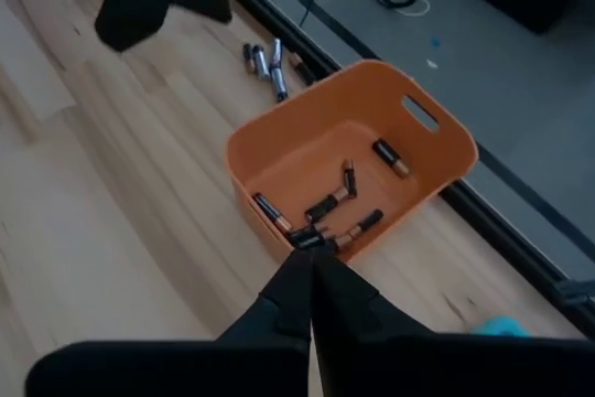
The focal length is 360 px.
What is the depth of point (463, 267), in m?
0.349
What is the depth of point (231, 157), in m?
0.298
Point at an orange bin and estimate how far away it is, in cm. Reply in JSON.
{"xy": [289, 149], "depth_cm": 37.2}
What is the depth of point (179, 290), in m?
0.310
